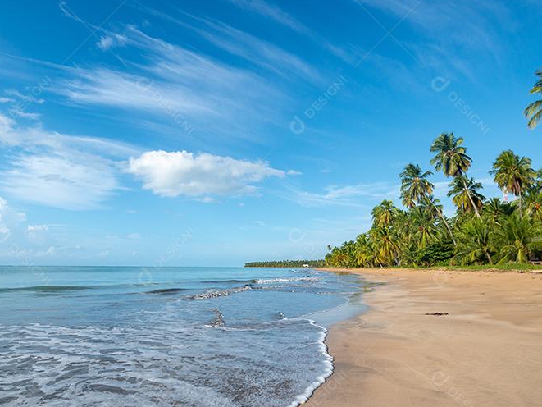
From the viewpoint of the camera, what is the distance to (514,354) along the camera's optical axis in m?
7.57

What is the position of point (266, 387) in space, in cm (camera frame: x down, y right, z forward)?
(278, -11, 623)

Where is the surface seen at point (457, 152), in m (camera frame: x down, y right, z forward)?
(-7.11, 25.24, 56.26)

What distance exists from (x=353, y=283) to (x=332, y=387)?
37.5m

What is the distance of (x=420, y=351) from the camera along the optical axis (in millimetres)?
8336

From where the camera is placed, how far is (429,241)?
66286 mm

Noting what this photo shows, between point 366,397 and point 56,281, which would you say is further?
point 56,281

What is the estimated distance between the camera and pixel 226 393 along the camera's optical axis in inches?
232

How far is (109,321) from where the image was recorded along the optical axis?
550 inches

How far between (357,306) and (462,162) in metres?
44.6

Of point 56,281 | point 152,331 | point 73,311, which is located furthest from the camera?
point 56,281

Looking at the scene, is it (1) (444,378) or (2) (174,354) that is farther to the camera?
(2) (174,354)

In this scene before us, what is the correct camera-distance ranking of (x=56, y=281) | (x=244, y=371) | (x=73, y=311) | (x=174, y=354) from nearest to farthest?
(x=244, y=371), (x=174, y=354), (x=73, y=311), (x=56, y=281)

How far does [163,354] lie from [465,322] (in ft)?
27.6

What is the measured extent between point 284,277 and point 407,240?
23.5 m

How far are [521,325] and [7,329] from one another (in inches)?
567

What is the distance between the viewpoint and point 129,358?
26.5 ft

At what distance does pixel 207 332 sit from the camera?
11605mm

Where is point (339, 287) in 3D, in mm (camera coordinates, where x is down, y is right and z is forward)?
(7291, 5775, 35923)

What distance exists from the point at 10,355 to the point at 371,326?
367 inches

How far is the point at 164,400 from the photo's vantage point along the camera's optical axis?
5.60 m

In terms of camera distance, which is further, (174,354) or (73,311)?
(73,311)

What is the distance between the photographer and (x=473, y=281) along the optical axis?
3117 centimetres
